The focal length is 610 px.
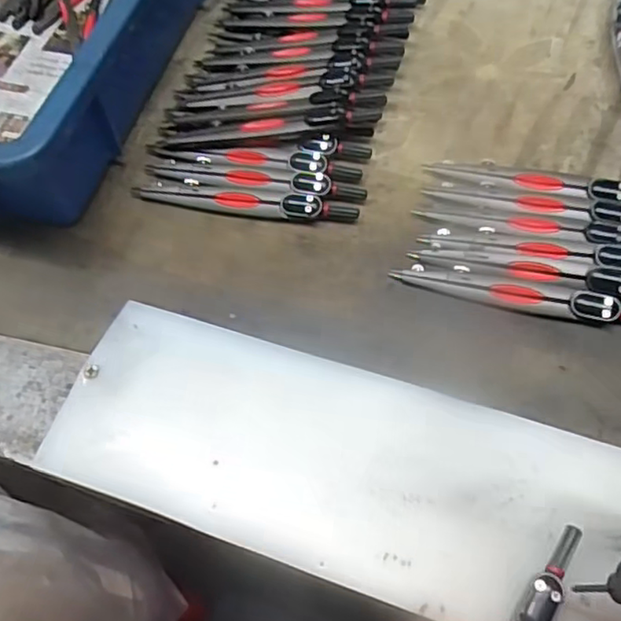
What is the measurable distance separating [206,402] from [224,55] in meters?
0.243

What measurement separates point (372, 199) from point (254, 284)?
8.7cm

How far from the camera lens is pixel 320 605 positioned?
0.458 metres

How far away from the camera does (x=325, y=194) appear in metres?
0.346

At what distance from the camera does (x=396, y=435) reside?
11.00 inches

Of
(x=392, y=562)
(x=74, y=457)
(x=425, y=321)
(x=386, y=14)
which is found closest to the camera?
(x=392, y=562)

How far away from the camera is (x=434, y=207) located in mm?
348

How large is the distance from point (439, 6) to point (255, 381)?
1.005 feet

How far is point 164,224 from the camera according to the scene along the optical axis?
0.352 meters

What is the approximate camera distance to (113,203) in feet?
1.191

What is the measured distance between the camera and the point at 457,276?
0.320 m

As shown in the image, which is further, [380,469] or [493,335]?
[493,335]

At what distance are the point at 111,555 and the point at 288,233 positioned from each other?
0.202m

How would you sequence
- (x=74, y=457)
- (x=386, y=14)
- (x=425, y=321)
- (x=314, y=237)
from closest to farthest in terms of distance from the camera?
(x=74, y=457), (x=425, y=321), (x=314, y=237), (x=386, y=14)

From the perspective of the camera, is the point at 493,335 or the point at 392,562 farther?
the point at 493,335

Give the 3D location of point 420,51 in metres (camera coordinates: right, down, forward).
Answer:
(0.074, -0.175, 0.413)

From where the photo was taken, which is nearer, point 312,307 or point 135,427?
point 135,427

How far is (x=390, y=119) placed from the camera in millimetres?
386

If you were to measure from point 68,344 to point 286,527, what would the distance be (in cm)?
14.9

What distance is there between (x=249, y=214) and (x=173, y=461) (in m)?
0.146

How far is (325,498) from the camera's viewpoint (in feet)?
0.884

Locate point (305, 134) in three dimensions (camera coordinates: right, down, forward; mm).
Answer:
(-3, -104, 362)

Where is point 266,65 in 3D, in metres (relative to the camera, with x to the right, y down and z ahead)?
(-0.028, -0.156, 0.391)
